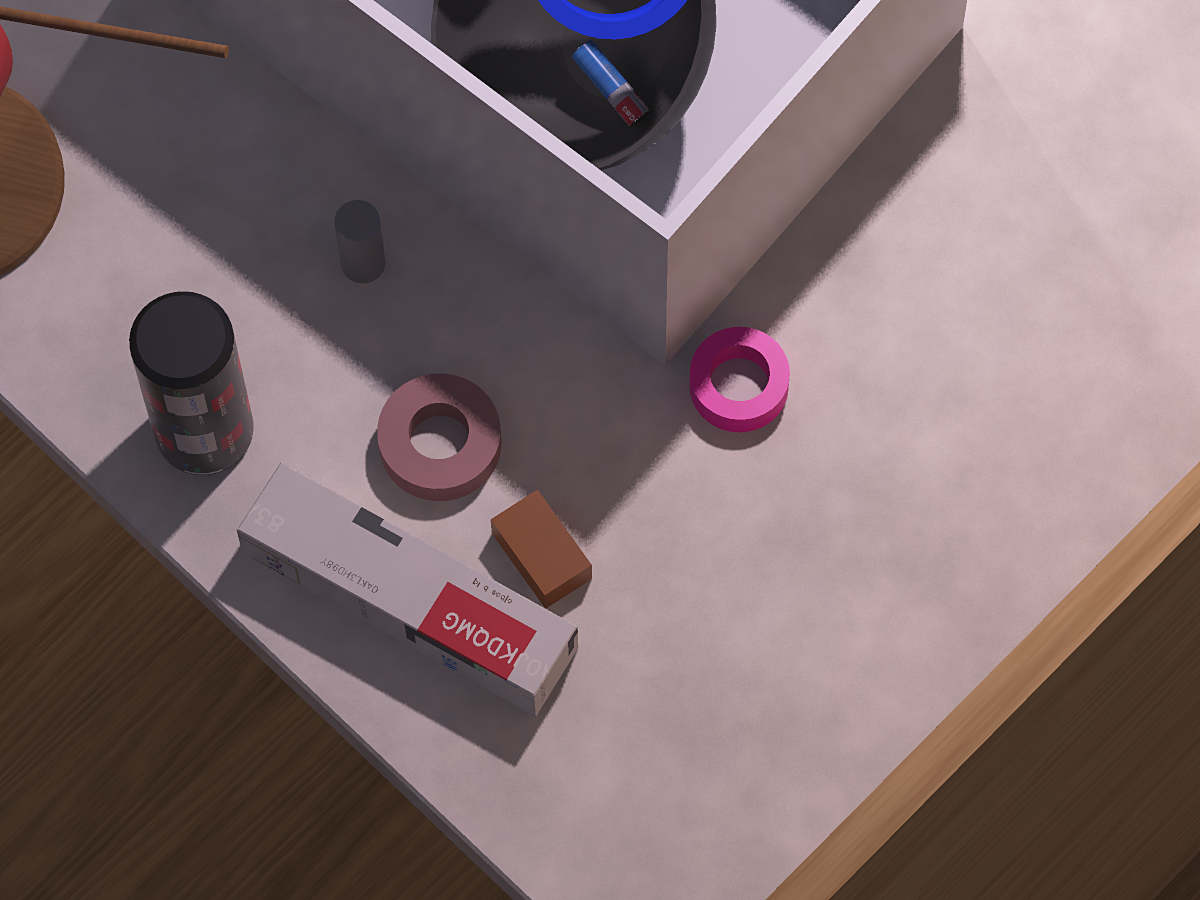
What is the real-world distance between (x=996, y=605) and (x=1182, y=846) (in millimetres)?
660

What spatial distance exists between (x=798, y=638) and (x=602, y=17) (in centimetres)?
34.0

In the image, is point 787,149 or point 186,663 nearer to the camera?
point 787,149

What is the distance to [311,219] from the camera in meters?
2.408

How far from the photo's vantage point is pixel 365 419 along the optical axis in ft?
7.765

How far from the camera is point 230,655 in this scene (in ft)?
10.168

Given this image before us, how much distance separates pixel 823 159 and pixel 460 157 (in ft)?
0.646

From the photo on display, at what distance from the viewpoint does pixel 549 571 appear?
231.2 cm

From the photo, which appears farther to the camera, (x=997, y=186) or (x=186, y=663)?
(x=186, y=663)

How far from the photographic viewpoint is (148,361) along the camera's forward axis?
223.5 centimetres

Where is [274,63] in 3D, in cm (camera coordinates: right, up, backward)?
(-17.9, 21.2, -243.3)

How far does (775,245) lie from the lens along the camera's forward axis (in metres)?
2.401

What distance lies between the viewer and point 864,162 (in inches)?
95.19

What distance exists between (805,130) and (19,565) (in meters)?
0.998

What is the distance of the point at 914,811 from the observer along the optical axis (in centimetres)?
197.0

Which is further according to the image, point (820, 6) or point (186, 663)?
point (186, 663)

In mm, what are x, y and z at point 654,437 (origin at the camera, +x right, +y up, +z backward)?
(29, 7, -2362)
